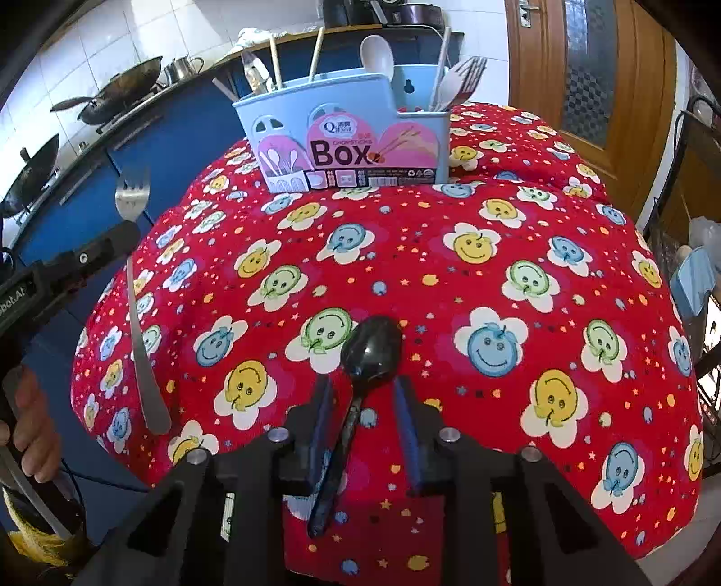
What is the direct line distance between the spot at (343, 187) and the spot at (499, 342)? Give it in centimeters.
Approximately 19.7 cm.
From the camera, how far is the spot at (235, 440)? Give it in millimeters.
Approximately 125 mm.
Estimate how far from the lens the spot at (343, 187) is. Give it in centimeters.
Roughly 24.2 cm.
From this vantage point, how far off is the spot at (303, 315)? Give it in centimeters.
Maybe 15.9 cm.
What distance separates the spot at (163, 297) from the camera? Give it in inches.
That's 8.0 in.
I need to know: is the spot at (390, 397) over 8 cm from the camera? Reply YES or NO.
YES.
